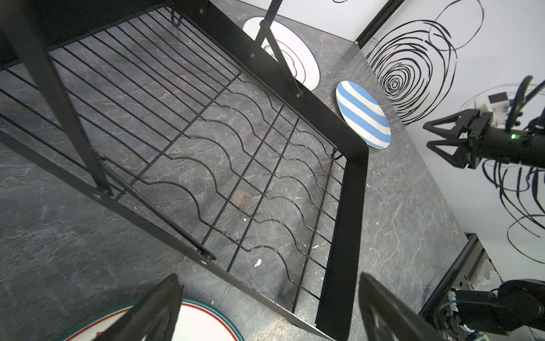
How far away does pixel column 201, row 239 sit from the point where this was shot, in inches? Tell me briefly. Measured from the camera, pixel column 201, row 239 is 8.6 in away.
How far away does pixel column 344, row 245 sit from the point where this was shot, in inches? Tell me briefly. Measured from the camera, pixel column 344, row 245 is 10.2 in away.
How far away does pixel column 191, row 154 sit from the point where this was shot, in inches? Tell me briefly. Measured from the camera, pixel column 191, row 154 is 9.6 in away.
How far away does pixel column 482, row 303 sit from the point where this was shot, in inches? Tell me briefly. Measured from the camera, pixel column 482, row 303 is 13.6 in away.
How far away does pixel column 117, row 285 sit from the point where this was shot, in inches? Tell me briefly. Measured from the camera, pixel column 117, row 285 is 6.9 in away.
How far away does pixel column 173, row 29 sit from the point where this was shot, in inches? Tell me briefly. Measured from the camera, pixel column 173, row 29 is 12.4 in away.
